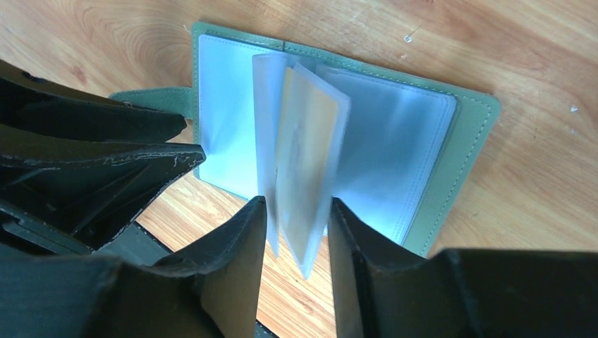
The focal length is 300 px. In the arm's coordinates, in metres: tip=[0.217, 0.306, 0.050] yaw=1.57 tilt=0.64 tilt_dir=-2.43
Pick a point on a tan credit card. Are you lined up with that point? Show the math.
Tan credit card: pixel (307, 158)
Where the gripper would land if it went straight down: (289, 198)
Error right in the image ≈ 0.012 m
Error up in the image ≈ 0.025 m
Image right, in the arm's axes = (cos(yaw), sin(yaw)) = (cos(1.57), sin(1.57)) = (0.001, 1.000)
Image up, in the arm's axes = (-sin(yaw), cos(yaw)) = (-1.000, 0.001)
Move = error right × image right + error up × image up = 0.012 × (0.001, 1.000) + 0.025 × (-1.000, 0.001) = (-0.025, 0.012) m
Target = tip + move = (0.217, 0.306) + (-0.025, 0.012) = (0.192, 0.318) m
Length of the move = √((-0.025)² + 0.012²) = 0.028 m
Lined up (within 0.02 m)? 0.028 ≥ 0.02, so no
